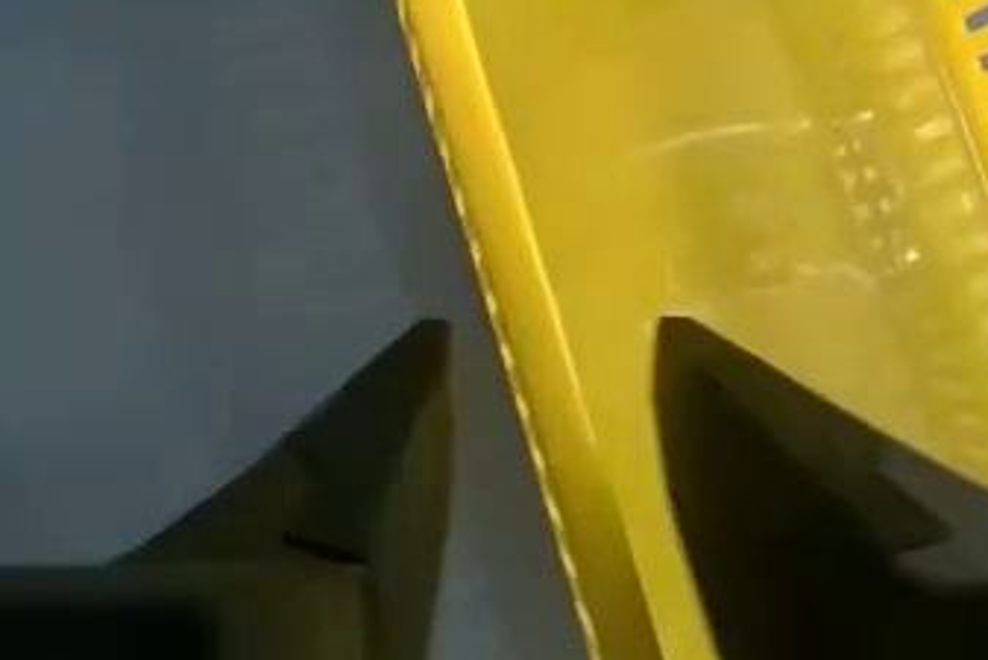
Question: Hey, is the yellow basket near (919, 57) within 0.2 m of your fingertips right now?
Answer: Yes.

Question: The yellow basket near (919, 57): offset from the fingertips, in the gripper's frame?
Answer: Right: 0.062 m, up: 0.024 m and forward: 0.064 m.

